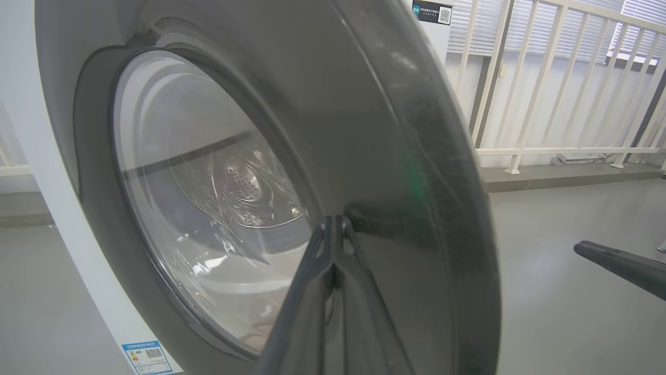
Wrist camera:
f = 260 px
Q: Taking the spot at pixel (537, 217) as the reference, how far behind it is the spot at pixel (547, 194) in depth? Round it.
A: About 0.20m
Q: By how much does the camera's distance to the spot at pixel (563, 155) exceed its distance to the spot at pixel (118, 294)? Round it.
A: About 1.13m
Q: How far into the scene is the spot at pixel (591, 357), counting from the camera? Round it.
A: About 0.58m
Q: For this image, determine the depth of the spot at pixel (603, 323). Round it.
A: About 0.66m
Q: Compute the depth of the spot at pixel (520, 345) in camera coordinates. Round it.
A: About 0.62m
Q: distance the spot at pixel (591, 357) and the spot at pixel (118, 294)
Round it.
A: About 1.03m
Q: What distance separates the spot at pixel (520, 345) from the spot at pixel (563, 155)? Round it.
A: About 1.46m
